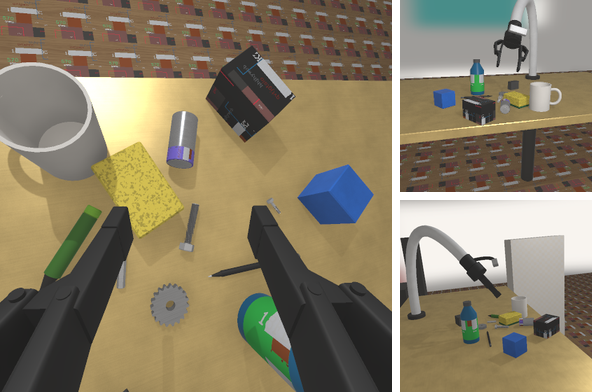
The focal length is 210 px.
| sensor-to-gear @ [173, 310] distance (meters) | 0.23 |
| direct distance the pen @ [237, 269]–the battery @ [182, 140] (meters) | 0.17 |
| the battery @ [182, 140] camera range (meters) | 0.24 |
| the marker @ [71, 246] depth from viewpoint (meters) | 0.20 |
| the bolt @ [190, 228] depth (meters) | 0.24 |
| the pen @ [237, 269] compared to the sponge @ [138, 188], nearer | sponge |
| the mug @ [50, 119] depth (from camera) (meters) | 0.22 |
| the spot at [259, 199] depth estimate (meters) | 0.29 |
